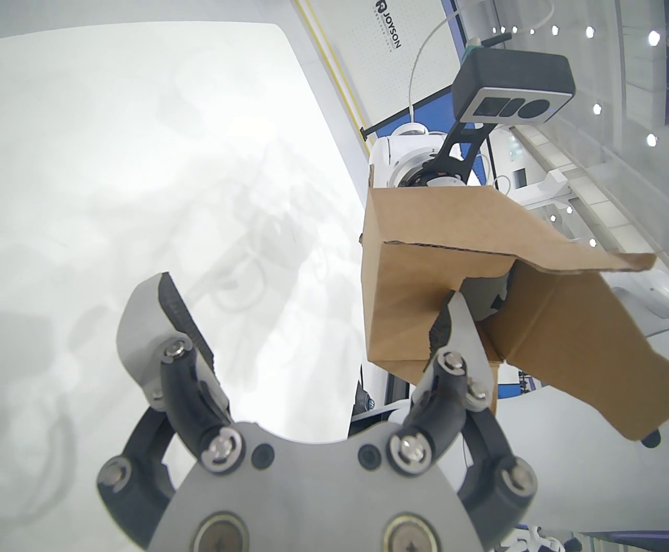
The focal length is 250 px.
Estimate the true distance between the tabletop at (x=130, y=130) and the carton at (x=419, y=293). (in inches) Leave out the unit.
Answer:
10.7
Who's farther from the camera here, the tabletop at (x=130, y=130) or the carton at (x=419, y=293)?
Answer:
tabletop
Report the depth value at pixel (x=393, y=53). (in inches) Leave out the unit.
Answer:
86.6
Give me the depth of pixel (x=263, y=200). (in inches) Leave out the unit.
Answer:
13.6
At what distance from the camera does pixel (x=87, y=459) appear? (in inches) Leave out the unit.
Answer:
5.8
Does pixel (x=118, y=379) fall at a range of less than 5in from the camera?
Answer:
no
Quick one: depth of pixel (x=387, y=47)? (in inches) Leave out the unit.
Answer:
85.9
